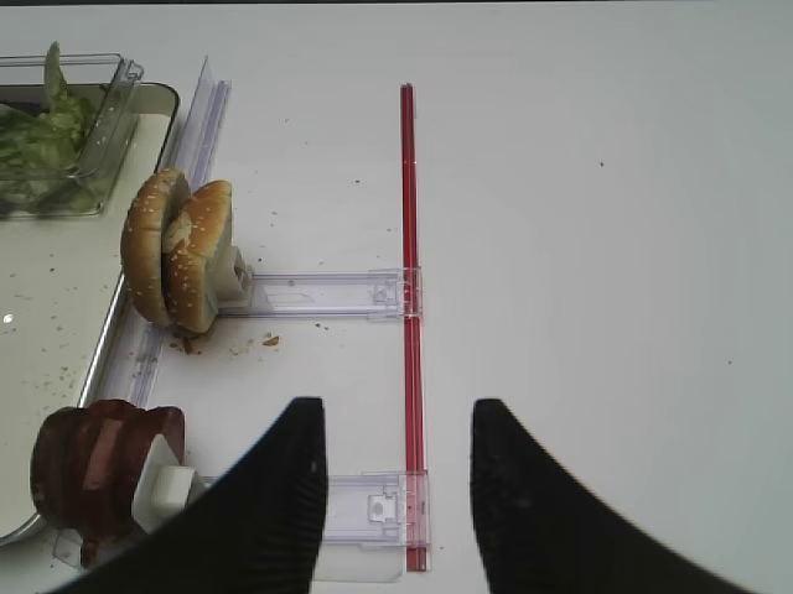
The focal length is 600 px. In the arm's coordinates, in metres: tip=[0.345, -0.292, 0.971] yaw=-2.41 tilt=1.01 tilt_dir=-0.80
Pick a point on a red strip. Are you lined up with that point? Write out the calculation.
Red strip: pixel (411, 322)
Spot straight below the gripper: (419, 590)
Offset right in the picture ≈ -0.002 m
Offset up in the picture ≈ 0.151 m
Picture right, in the arm's axes = (cos(yaw), sin(yaw)) = (cos(-2.41), sin(-2.41)) = (-0.744, -0.668)
Picture up, in the arm's axes = (-sin(yaw), cos(yaw)) = (0.668, -0.744)
Move = offset right * picture right + offset up * picture up = -0.002 * (-0.744, -0.668) + 0.151 * (0.668, -0.744) = (0.102, -0.111) m
Goal = tip + move = (0.345, -0.292) + (0.102, -0.111) = (0.447, -0.403) m
Length of the move = sqrt(0.102^2 + (-0.111)^2) = 0.151 m
Lined up (within 0.02 m)? 0.151 >= 0.02, so no
